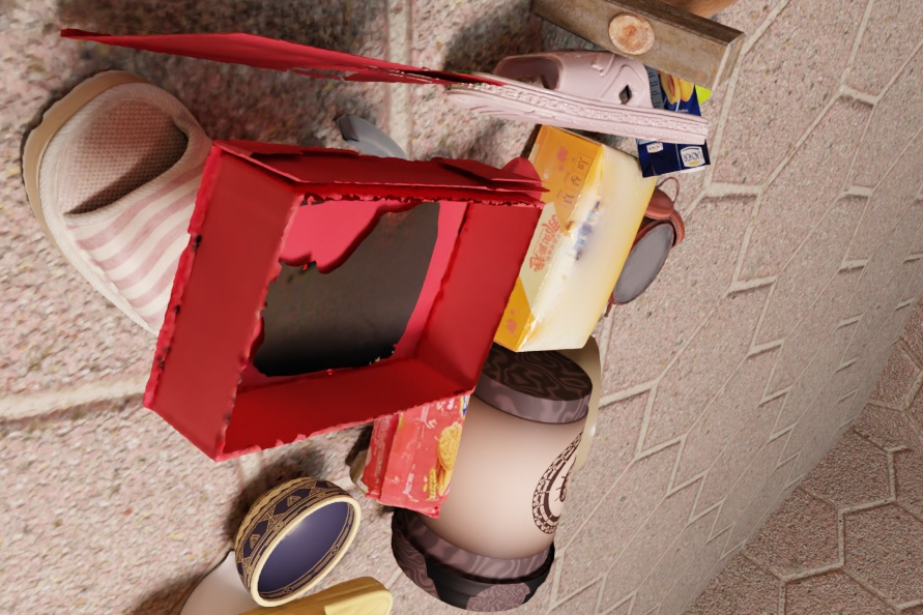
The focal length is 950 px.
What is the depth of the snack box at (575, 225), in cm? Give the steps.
Edge pixels: (600, 142), (521, 352)
Real size ≈ 20.6 cm
Apparent size = √((600 − 521)² + (352 − 142)²) = 224 px
Depth = focal length × real size ÷ apparent size = 950 × 20.6 ÷ 224 = 87.4 cm
